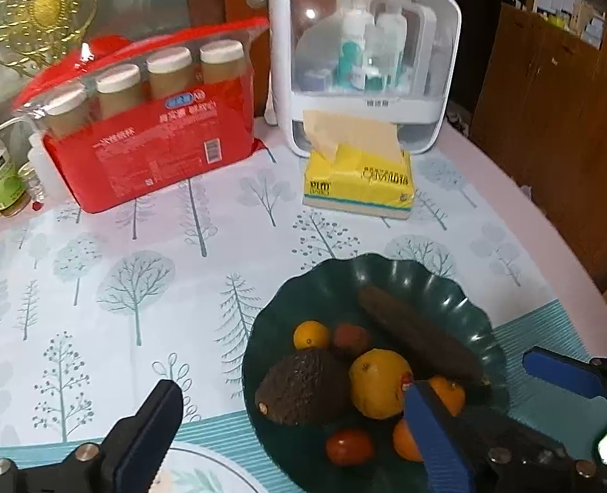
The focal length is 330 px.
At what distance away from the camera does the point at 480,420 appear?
0.12 m

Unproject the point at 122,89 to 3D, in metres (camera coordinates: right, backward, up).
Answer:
(-0.204, -0.318, 0.192)

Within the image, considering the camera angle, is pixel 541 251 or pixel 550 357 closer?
pixel 550 357

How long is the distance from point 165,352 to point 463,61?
2404 mm

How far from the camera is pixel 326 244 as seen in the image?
14.96 inches

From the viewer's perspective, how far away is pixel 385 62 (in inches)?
16.52

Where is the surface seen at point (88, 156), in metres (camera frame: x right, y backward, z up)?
(-0.262, -0.344, 0.123)

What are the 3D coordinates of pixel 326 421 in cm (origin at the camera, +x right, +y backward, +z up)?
(1.7, -21.7, -12.5)

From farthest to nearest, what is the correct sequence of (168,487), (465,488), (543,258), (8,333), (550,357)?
(543,258)
(8,333)
(168,487)
(550,357)
(465,488)

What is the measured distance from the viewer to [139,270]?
35.2 centimetres

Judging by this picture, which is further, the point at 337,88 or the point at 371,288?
the point at 337,88

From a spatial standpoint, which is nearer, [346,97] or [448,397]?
[448,397]

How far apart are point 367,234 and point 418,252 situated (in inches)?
2.54

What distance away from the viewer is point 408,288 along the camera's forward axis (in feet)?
1.05

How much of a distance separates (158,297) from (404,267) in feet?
0.84

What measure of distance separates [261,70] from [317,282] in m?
0.42

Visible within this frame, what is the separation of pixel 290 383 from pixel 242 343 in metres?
0.09

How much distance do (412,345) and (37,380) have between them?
378 mm

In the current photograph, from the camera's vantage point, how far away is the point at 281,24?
348 millimetres

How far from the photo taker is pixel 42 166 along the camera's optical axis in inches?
15.72

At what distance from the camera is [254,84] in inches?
21.78

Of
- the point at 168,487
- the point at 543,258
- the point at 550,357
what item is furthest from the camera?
the point at 543,258

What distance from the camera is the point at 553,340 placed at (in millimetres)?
297
